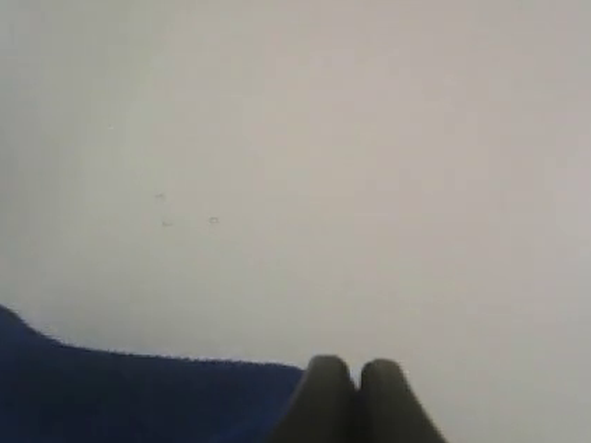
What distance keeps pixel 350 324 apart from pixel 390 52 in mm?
209

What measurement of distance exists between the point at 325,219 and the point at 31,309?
18.4cm

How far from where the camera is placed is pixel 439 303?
427 mm

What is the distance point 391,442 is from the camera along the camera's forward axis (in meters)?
0.087

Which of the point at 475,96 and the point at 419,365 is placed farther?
the point at 475,96

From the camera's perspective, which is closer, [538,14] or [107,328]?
[107,328]

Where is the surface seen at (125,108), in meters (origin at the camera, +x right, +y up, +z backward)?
(-0.115, 0.076, -0.482)

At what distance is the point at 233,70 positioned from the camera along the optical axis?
0.496 metres

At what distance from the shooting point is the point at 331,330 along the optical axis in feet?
1.378

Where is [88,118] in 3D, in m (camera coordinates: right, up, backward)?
(-0.137, 0.069, -0.479)

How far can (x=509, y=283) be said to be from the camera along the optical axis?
43.3 centimetres

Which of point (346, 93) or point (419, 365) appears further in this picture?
point (346, 93)

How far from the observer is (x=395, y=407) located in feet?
0.316

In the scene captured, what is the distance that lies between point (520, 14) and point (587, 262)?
0.204 m

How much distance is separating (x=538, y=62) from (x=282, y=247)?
24.0 cm

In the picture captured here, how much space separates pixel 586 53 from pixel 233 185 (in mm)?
283

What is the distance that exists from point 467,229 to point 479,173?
44 millimetres

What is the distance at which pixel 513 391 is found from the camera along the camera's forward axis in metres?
0.404

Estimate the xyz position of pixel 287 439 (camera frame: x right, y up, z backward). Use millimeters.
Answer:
(-1, -28, -89)

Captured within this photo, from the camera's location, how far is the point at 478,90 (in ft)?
1.617

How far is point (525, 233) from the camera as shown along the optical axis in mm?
447
